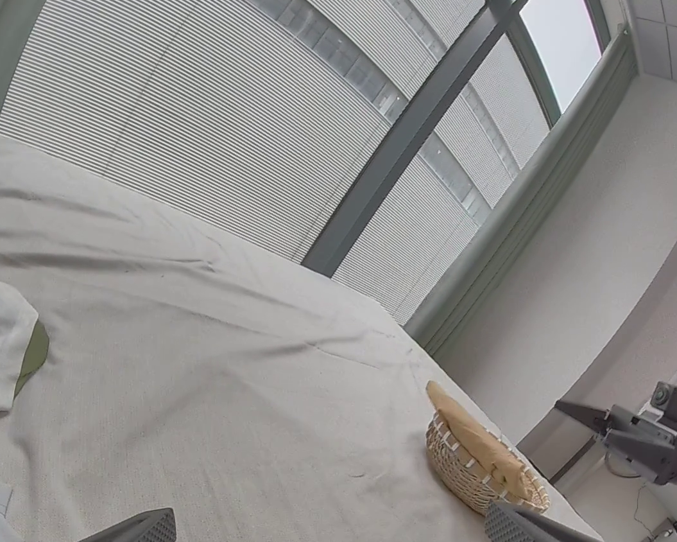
What depth does the camera see the spot at pixel x=125, y=119 at? Round it. -> 94 centimetres
How much distance separates the camera from the spot at pixel x=230, y=162? Round it. -> 120 centimetres
Is the spot at pixel x=412, y=98 in excess of 94 centimetres from the lens? Write 1 for yes and 0 for no. -> 1
